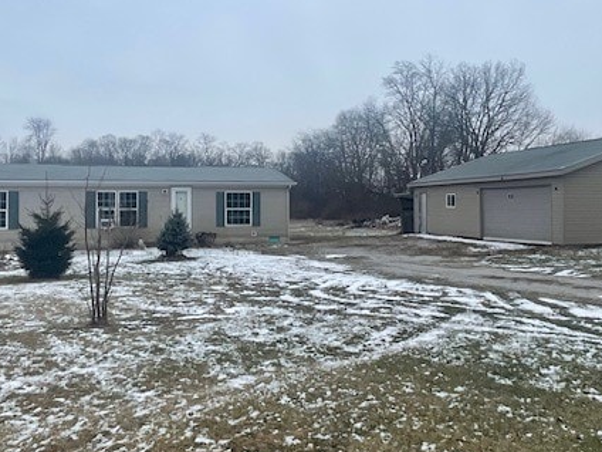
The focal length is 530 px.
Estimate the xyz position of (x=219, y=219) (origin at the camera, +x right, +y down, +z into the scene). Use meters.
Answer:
(-3.19, -0.28, 21.36)

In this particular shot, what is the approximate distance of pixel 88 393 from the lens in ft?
15.8

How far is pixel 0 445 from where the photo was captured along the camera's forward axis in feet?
12.8

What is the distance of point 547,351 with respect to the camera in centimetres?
542

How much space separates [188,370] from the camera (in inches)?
211

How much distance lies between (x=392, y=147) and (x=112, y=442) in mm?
42772

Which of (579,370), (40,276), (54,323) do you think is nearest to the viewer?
(579,370)

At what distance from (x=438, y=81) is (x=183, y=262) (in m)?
37.4

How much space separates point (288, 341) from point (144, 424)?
8.00 feet

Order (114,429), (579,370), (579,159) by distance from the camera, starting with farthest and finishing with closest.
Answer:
(579,159)
(579,370)
(114,429)

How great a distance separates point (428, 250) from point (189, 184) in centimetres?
950

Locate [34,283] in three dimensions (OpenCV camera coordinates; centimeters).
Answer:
(-555, 118, 1175)

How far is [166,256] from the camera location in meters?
16.4

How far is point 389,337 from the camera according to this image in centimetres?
636

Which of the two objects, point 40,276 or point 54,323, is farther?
point 40,276

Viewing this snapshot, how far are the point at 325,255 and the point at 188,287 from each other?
24.4 ft

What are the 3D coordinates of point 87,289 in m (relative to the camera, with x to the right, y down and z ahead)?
(-4.05, 1.19, 10.61)

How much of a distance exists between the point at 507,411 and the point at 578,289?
21.9ft

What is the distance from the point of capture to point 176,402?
451 centimetres

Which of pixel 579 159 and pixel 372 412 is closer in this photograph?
pixel 372 412

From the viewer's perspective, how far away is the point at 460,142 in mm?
43080

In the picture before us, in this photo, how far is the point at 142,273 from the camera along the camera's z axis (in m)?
13.0

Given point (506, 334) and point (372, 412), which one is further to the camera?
point (506, 334)
